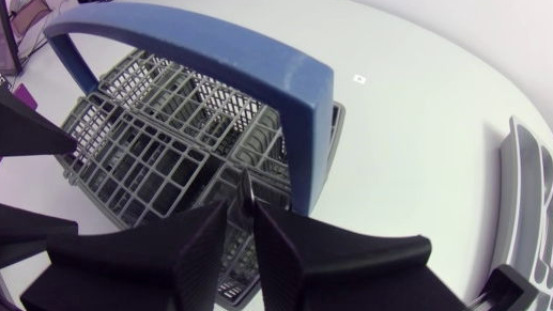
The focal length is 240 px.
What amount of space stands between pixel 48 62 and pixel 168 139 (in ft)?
2.19

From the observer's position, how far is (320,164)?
8.4 cm

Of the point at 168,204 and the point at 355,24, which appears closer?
the point at 168,204

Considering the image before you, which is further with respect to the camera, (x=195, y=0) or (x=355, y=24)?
(x=195, y=0)

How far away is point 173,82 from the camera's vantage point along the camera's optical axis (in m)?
0.18

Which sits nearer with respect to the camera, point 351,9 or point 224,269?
point 224,269

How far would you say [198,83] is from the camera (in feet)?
0.59

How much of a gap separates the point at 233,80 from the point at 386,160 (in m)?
0.26

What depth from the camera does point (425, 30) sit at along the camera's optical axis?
0.42m

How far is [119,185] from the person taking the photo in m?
0.14

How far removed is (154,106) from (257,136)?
8.6cm

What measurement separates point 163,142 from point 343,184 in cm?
19.4

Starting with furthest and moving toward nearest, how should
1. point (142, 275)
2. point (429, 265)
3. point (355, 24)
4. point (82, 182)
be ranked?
point (355, 24)
point (429, 265)
point (82, 182)
point (142, 275)

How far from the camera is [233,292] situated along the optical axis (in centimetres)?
11.4

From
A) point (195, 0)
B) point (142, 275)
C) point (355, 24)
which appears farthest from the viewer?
point (195, 0)

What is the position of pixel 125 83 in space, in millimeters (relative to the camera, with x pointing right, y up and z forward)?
(-133, 63, 179)

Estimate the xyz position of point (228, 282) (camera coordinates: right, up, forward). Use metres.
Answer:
(-0.024, -0.069, 0.117)

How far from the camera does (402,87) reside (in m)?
0.33

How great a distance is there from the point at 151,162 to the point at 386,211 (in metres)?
0.24

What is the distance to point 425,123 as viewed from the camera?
303 mm

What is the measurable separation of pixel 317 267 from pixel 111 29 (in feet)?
0.31

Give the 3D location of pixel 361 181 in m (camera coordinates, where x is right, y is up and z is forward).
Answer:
(0.097, -0.030, 0.266)

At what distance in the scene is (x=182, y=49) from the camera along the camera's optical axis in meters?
0.06
